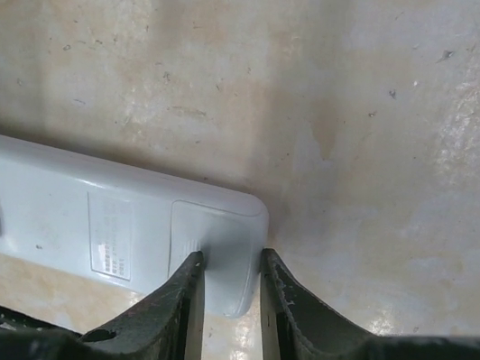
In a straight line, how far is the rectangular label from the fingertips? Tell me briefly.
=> Distance from the fingertips to the rectangular label: 50 mm.
